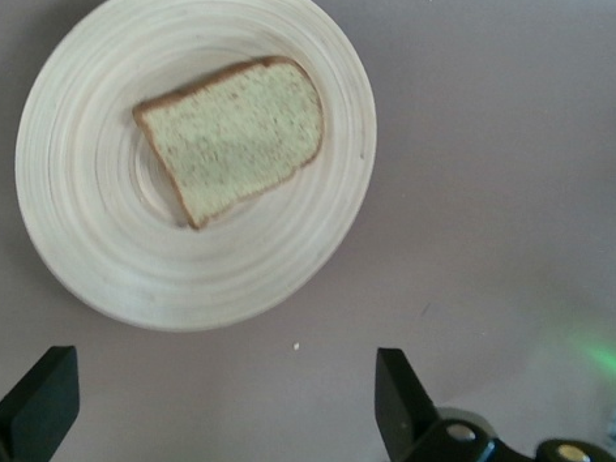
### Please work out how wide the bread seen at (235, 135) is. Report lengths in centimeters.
approx. 14.1 centimeters

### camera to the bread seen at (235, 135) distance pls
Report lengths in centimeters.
approx. 42.0 centimeters

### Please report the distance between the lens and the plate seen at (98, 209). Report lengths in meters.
approx. 0.411 meters

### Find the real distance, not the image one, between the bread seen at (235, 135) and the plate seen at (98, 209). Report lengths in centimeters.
approx. 12.7 centimeters

